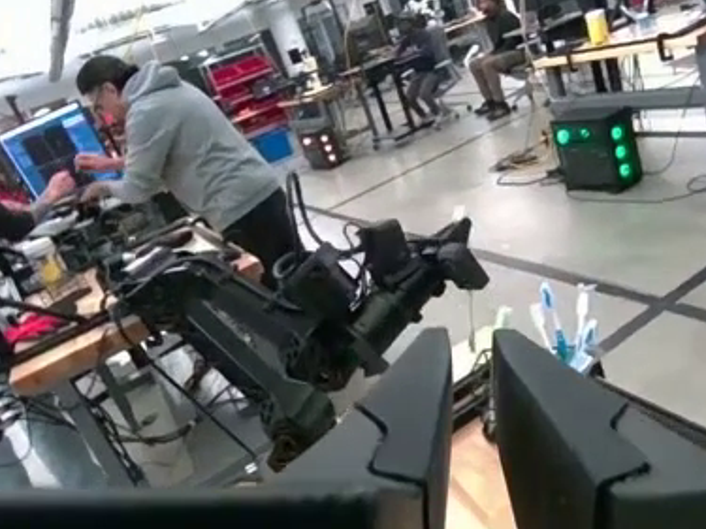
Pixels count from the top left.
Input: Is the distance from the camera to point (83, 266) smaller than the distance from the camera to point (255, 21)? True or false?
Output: True
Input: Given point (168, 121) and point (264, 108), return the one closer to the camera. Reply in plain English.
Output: Of the two, point (168, 121) and point (264, 108), the one nearest the camera is point (168, 121).
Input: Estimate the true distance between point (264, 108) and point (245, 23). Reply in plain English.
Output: As the crow flies, point (264, 108) to point (245, 23) is 0.77 m.
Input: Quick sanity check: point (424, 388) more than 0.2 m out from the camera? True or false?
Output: False
